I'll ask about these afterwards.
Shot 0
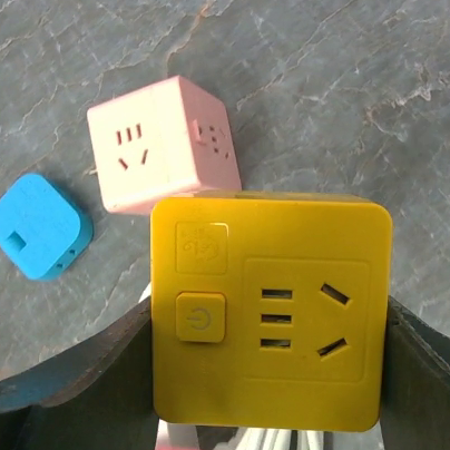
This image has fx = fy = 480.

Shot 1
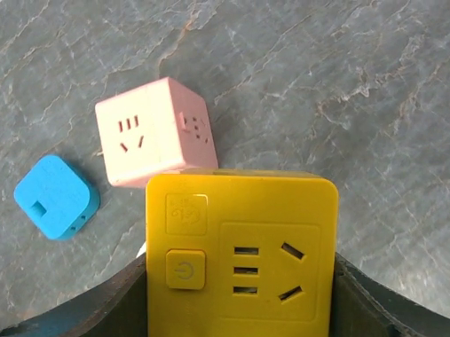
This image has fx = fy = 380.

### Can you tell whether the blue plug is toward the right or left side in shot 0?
left

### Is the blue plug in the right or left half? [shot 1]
left

